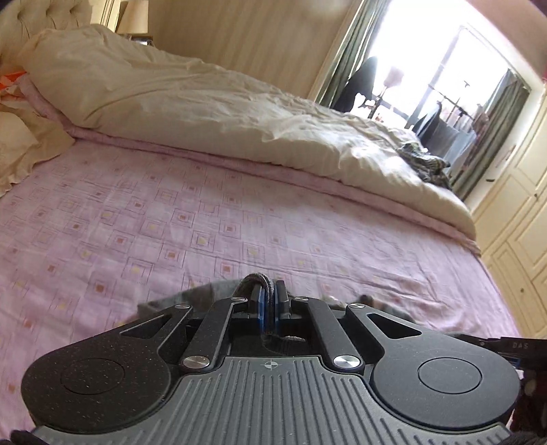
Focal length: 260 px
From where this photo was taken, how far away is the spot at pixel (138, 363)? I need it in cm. 5.6 cm
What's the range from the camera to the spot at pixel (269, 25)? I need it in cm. 150.5 cm
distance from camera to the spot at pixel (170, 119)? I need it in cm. 49.0 cm
